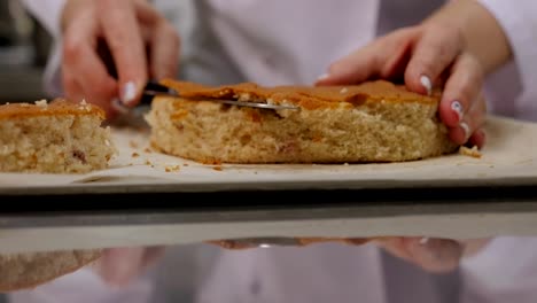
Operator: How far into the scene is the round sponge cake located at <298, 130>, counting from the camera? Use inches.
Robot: 27.3in.
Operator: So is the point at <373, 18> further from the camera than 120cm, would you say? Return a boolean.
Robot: False
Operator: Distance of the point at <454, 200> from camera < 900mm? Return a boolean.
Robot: True
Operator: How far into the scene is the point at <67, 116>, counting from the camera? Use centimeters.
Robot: 64.7cm.
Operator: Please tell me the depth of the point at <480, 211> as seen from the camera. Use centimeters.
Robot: 61.3cm.
